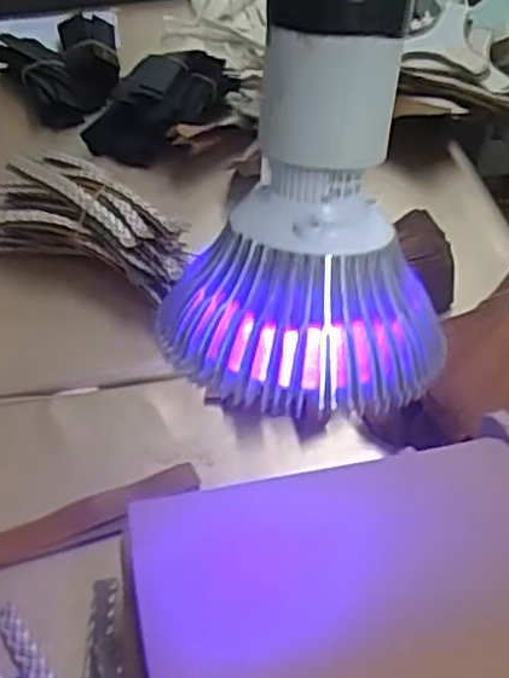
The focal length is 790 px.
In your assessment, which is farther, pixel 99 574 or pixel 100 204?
pixel 100 204

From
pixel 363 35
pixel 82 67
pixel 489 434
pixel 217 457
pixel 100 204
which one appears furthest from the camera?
pixel 82 67

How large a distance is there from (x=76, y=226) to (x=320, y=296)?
411 millimetres

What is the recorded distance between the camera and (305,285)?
223mm

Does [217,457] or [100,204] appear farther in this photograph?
[100,204]

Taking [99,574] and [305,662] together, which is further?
[99,574]

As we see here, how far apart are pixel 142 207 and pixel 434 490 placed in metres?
0.323

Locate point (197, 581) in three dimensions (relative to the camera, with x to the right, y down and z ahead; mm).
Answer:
(-26, 111, 361)

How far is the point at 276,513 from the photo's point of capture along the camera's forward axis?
375mm

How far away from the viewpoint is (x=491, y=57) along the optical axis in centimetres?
74.1

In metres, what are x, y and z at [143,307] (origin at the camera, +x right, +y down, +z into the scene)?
(-0.086, -0.024, 0.607)

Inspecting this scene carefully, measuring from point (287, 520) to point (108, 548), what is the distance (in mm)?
143

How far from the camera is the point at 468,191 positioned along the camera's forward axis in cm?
68.4

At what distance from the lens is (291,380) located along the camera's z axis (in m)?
0.224

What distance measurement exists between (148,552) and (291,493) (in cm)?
7.3

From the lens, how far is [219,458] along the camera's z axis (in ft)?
1.667

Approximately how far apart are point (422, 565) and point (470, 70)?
20.18 inches

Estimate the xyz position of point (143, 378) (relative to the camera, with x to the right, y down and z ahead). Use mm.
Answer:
(-78, 28, 550)

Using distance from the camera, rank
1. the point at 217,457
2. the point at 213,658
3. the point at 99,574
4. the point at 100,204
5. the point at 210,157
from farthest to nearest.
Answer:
the point at 210,157 → the point at 100,204 → the point at 217,457 → the point at 99,574 → the point at 213,658

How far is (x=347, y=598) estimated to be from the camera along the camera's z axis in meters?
0.359

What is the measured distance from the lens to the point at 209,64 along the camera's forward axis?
76.6 cm

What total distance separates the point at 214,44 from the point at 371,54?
0.645m

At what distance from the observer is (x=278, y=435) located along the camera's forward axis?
520 mm
